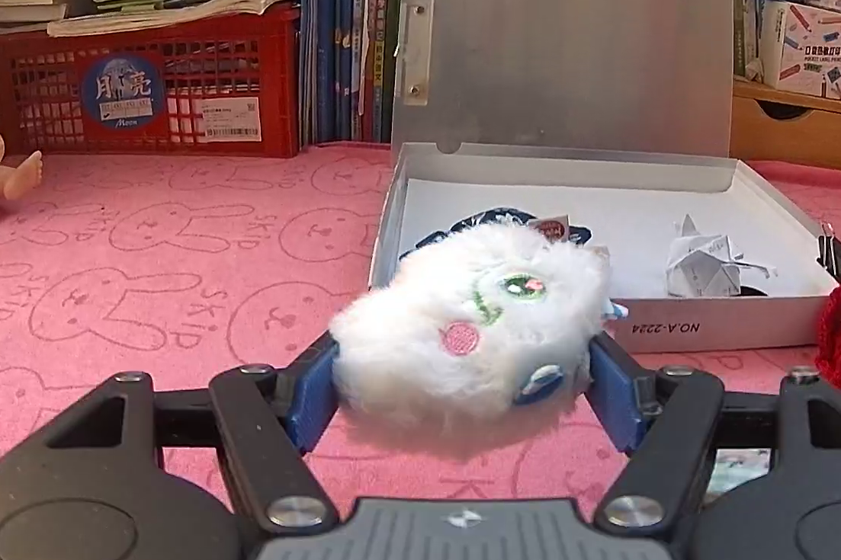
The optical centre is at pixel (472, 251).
Operator: Could you estimate the x, y, z coordinates of the white fluffy plush relative to the camera? I'd like them in cm, and the axes are x right, y down, z forward.
Robot: 0.1, 2.8, 12.9
